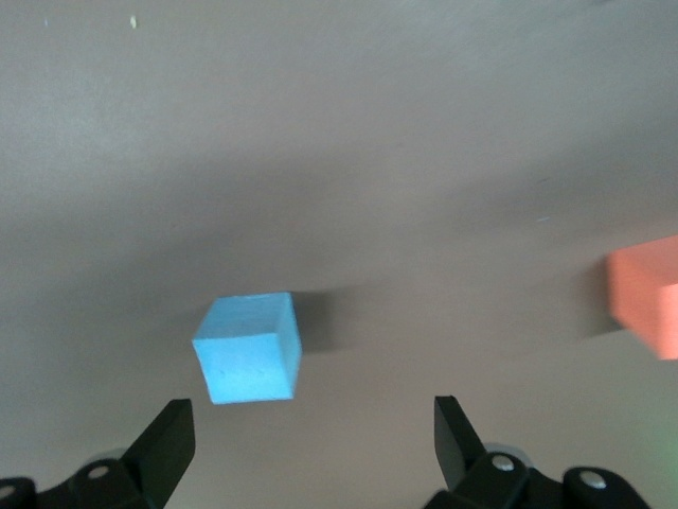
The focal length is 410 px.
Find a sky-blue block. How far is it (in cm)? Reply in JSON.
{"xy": [246, 341], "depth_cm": 27.6}
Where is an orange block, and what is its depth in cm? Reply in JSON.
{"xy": [643, 269], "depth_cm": 28.7}
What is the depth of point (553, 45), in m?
0.255
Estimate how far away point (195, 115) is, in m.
0.279
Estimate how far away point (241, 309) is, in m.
0.311
